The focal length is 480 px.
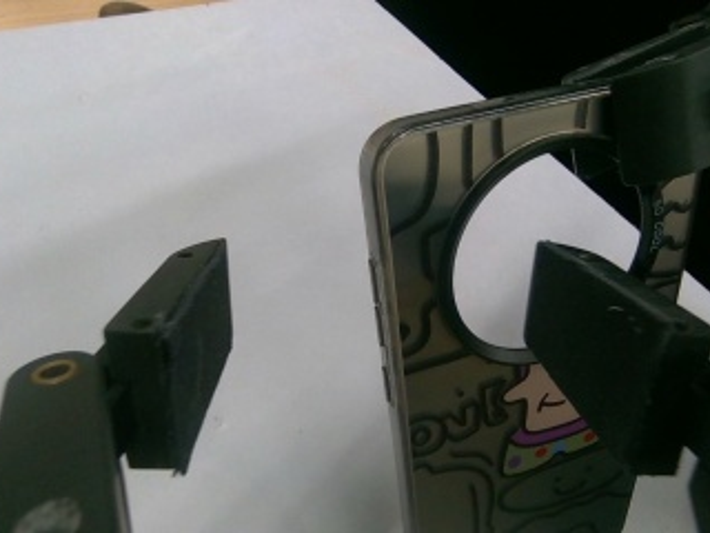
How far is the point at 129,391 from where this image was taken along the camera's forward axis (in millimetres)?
68

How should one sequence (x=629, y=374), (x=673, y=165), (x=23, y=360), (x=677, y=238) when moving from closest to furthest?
(x=629, y=374), (x=673, y=165), (x=677, y=238), (x=23, y=360)

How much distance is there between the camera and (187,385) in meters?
0.07

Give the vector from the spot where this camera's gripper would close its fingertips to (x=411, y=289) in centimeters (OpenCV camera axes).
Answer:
(0.8, 0.3, -0.7)

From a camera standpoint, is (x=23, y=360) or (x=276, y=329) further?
(x=276, y=329)

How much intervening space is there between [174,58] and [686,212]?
310 mm

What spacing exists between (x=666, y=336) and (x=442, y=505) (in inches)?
3.58

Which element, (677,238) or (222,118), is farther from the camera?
(222,118)

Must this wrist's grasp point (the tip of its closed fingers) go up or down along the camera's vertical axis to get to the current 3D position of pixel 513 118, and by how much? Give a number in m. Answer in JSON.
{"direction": "up", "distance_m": 0.031}

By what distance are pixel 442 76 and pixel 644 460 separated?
1.454ft

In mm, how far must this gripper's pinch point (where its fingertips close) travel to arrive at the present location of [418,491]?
65

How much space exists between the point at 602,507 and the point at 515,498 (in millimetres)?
36

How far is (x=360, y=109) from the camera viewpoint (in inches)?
14.81

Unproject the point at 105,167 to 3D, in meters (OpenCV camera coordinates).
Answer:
(-0.131, -0.052, 0.246)

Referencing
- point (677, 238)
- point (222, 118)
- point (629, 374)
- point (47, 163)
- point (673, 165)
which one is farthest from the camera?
point (222, 118)

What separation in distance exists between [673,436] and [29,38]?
0.35m

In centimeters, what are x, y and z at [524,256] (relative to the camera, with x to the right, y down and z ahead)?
(12.4, -0.7, 36.1)

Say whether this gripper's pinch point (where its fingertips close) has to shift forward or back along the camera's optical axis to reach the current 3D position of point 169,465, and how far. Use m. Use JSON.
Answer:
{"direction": "back", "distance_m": 0.041}

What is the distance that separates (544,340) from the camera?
0.10 metres

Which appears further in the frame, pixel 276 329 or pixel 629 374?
pixel 276 329

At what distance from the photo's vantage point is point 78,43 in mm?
287

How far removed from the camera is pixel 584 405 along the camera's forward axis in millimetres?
88

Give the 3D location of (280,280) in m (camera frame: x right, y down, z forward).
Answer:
(-0.040, 0.008, 0.255)

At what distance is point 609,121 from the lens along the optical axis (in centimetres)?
10.2

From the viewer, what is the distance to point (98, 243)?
22.2cm

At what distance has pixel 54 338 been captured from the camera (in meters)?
0.19

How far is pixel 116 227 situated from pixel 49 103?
0.09 metres
